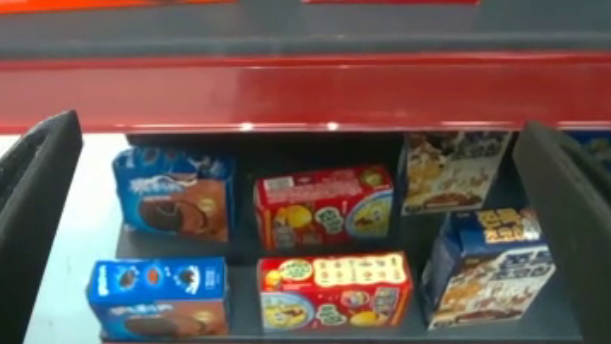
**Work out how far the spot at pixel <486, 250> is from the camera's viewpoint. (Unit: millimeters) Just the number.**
509

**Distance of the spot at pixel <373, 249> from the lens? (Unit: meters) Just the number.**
0.659

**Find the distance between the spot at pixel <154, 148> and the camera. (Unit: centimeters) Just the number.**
61.9

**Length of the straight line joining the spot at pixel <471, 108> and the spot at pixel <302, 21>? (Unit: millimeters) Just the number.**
97

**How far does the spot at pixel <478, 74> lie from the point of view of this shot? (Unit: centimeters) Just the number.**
29.0

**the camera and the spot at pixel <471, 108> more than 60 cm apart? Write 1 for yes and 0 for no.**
0

